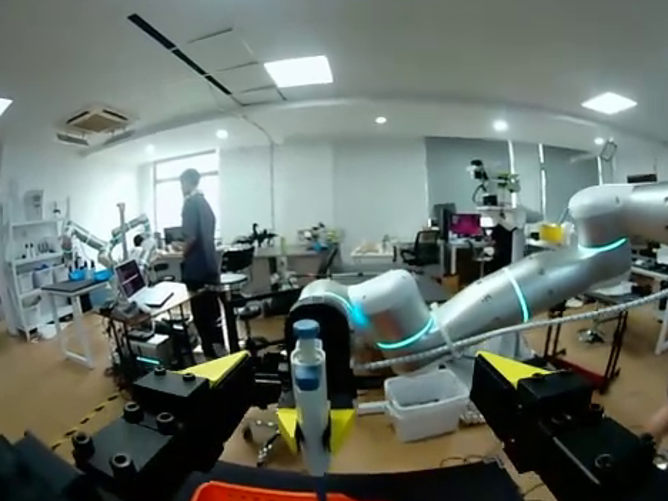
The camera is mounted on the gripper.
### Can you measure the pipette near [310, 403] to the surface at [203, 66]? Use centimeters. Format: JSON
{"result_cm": 287.6}

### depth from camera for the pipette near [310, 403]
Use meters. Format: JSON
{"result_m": 0.198}

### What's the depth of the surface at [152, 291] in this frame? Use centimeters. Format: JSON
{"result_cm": 184.1}

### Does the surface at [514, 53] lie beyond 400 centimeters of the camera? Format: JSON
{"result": false}

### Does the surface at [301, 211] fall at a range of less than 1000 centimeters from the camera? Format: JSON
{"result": true}

